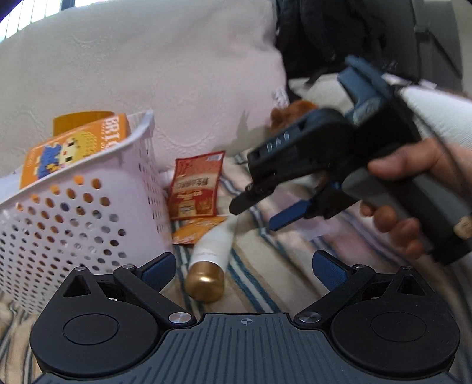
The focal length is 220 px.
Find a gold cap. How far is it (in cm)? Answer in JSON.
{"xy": [205, 285], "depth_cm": 19.1}
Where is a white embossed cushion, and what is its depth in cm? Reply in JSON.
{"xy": [165, 68], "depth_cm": 36.9}
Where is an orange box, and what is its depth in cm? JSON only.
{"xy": [71, 147], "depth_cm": 14.1}
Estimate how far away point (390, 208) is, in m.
0.123
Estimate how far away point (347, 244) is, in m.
0.235
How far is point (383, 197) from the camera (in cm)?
12.7
